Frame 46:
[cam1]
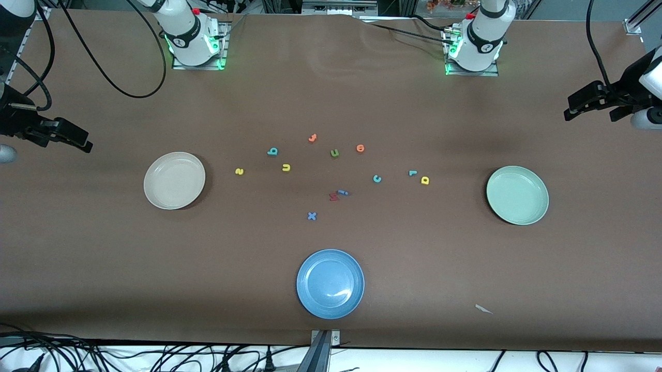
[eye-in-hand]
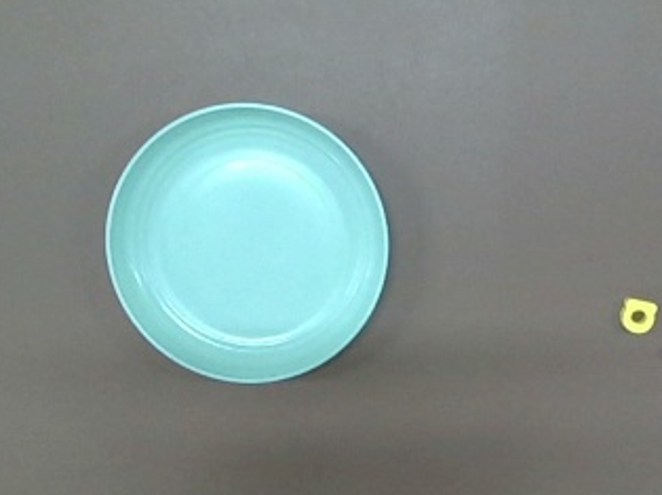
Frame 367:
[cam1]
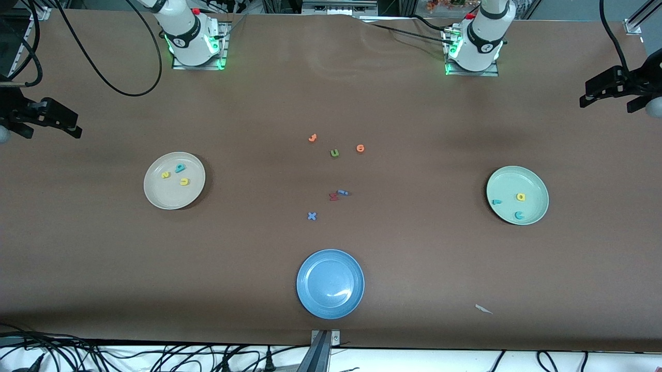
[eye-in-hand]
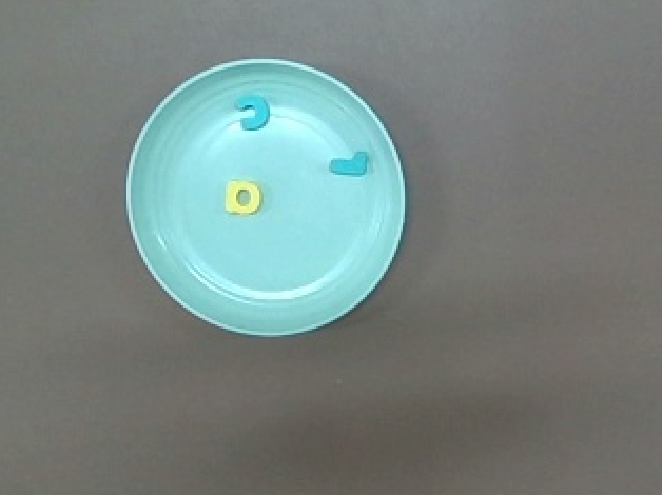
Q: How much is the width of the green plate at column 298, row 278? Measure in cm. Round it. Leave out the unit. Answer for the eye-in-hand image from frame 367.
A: 20
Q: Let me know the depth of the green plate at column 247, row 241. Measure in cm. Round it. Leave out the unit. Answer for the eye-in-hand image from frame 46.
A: 59
